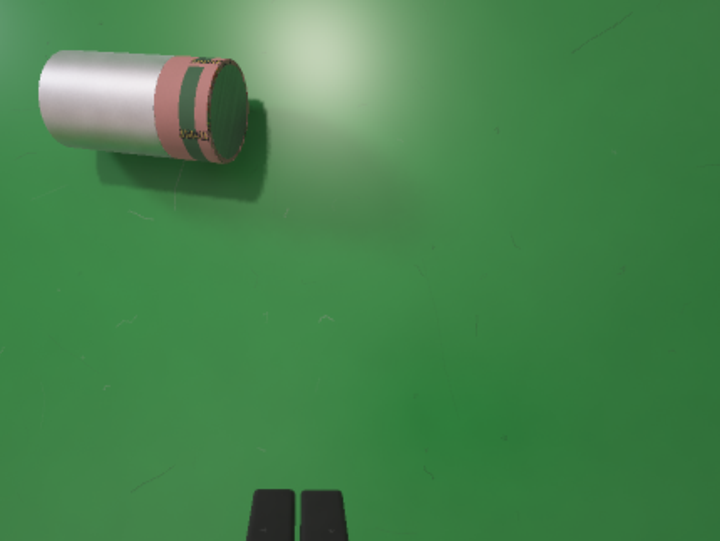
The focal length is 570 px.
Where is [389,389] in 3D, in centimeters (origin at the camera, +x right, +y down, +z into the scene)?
(0.9, 3.8, 18.6)

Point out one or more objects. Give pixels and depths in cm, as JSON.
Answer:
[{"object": "battery", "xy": [146, 104], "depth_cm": 17.2}]

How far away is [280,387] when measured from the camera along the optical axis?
0.192 metres

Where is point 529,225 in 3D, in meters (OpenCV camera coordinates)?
(0.052, -0.014, 0.184)

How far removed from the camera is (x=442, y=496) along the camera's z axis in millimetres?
181

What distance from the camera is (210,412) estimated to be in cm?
19.5

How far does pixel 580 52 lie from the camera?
0.186 metres

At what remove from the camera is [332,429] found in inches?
7.40

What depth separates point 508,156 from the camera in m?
0.187

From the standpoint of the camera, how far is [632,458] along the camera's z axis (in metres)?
0.174

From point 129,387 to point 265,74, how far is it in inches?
4.82

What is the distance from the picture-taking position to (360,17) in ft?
0.649
